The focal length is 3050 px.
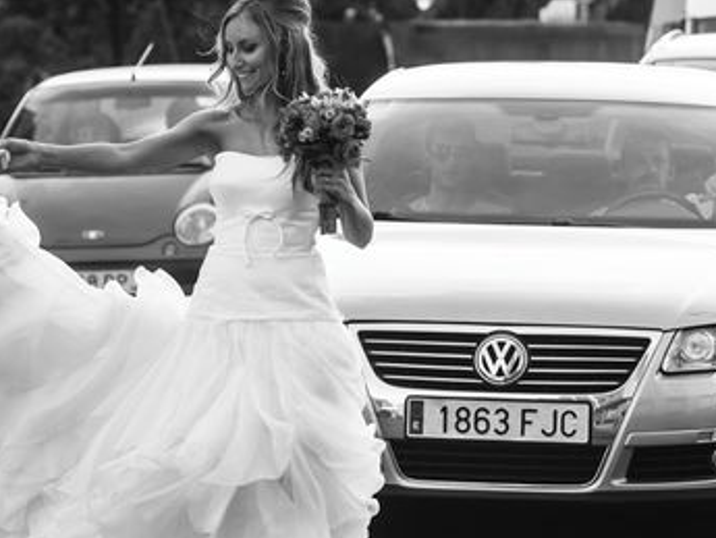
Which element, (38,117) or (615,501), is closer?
(615,501)

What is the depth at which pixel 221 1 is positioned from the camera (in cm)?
4824

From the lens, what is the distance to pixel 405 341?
9.04m

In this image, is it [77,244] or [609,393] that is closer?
[609,393]

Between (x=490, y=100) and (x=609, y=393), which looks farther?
(x=490, y=100)

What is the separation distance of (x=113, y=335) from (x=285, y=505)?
2.22 feet

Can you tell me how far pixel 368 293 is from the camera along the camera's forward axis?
9.21 m

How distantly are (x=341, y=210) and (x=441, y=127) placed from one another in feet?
11.5

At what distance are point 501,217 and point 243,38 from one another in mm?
3110

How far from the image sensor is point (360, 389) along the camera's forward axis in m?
7.37

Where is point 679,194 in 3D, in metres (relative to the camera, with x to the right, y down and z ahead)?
(1.10, -0.26, 10.45)

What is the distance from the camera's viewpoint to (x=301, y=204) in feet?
24.0

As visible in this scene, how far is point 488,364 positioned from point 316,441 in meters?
1.88

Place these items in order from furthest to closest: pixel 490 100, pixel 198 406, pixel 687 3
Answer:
1. pixel 687 3
2. pixel 490 100
3. pixel 198 406

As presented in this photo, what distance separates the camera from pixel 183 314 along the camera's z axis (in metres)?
7.47

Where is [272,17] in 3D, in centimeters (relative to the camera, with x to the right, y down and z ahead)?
(-20, -60, 730)

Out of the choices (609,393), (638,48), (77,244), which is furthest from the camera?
(638,48)

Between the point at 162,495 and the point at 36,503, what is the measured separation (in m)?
0.42

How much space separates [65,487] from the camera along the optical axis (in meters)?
7.24

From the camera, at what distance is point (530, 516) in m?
10.3

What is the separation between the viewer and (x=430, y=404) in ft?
29.4

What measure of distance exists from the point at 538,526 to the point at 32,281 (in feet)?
9.89

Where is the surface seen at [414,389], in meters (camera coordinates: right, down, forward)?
(0.16, 0.35, 9.01)
